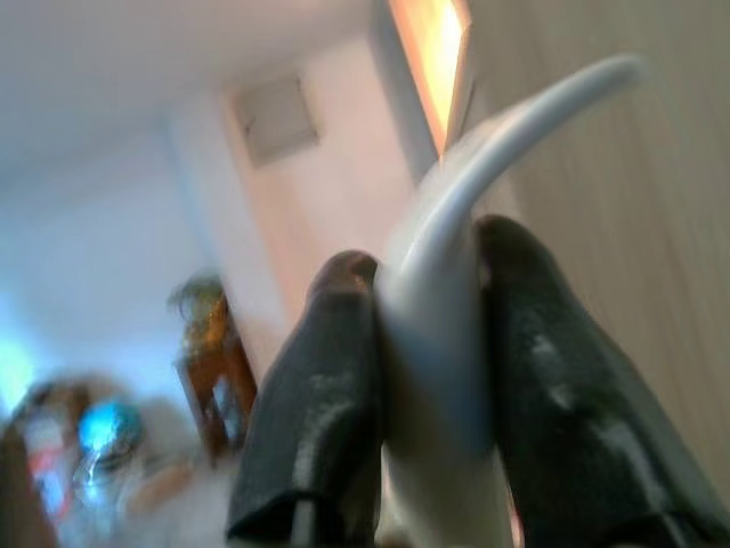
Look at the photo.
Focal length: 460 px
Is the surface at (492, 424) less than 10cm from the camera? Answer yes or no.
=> Yes
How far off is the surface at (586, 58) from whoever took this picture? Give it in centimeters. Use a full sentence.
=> The surface at (586, 58) appears at a camera distance of 69cm.
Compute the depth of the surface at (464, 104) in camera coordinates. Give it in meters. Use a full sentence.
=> The surface at (464, 104) lies at roughly 0.92m from the camera.
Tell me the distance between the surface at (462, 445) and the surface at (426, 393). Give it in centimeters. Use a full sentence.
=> The surface at (462, 445) and the surface at (426, 393) sit about 1cm from each other.
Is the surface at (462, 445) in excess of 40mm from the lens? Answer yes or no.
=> Yes
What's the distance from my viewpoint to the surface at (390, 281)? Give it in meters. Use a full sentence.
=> The distance between the lens and the surface at (390, 281) is 0.07m.
